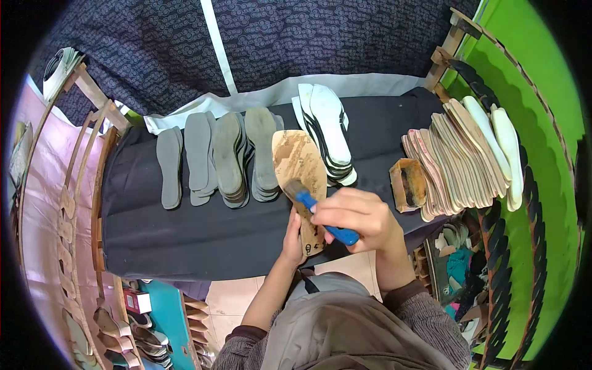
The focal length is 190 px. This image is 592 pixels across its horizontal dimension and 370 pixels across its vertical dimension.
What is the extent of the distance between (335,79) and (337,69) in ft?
0.247

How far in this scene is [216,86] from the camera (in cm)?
55.5

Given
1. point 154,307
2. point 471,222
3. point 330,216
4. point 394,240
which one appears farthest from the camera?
point 471,222

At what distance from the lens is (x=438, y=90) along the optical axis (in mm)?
678

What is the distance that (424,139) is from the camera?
0.412 m

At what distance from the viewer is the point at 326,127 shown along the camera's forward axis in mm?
434

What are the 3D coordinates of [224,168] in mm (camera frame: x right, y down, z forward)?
(-167, -31, 391)

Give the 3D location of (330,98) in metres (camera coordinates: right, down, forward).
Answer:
(0.081, -0.230, 0.475)

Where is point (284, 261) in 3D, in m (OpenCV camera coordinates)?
(-0.031, 0.149, 0.340)

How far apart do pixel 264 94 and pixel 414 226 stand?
691 millimetres

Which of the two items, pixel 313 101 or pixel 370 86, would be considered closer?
pixel 313 101

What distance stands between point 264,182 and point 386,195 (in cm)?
30.6

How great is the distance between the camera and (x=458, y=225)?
62.9 centimetres

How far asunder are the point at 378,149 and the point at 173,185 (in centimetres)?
59.7

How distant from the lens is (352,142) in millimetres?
585

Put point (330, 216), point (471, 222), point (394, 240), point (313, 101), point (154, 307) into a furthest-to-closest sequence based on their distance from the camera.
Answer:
point (471, 222), point (154, 307), point (313, 101), point (394, 240), point (330, 216)

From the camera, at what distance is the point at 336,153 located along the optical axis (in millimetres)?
409

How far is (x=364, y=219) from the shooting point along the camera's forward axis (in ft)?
0.605

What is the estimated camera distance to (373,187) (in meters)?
0.468

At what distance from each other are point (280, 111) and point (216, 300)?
134.6 cm

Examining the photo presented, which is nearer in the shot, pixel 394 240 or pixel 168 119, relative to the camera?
pixel 394 240

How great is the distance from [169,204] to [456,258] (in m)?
1.123
